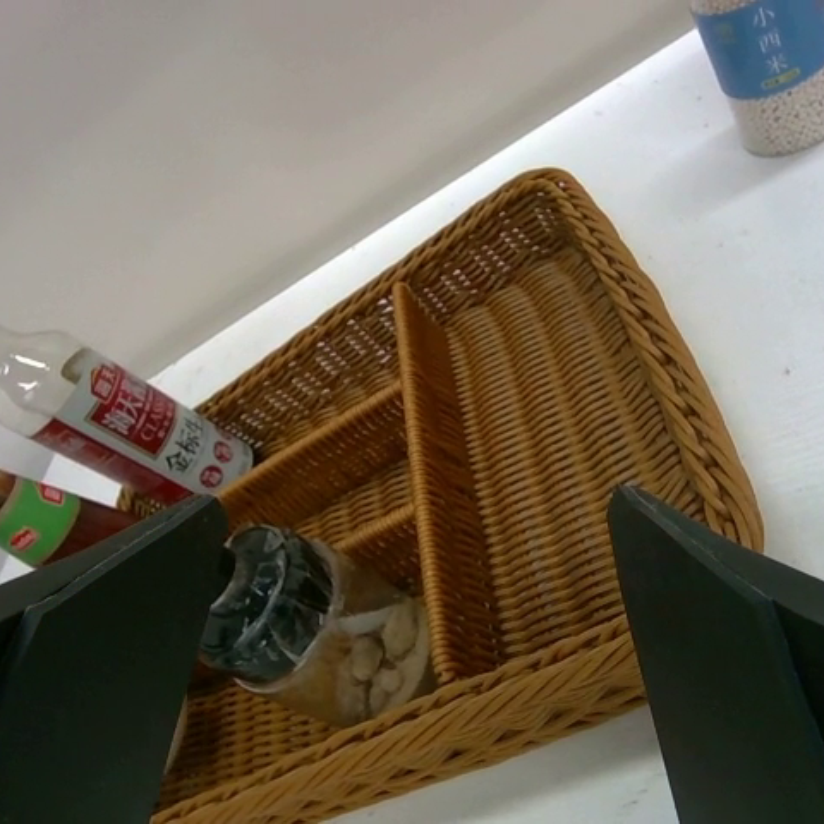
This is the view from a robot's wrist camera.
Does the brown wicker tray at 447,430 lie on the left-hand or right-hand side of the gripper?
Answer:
Right, I think.
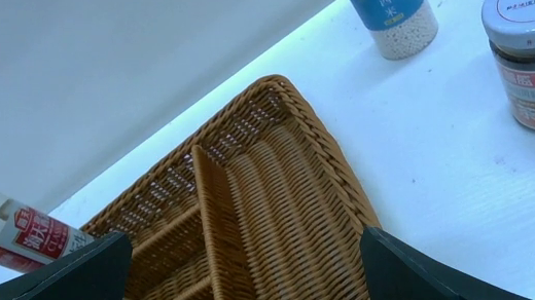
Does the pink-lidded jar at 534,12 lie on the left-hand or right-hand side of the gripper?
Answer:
Right, I think.
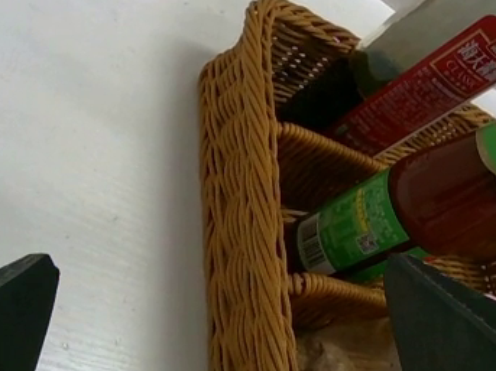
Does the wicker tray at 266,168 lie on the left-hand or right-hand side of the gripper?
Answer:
Right, I think.
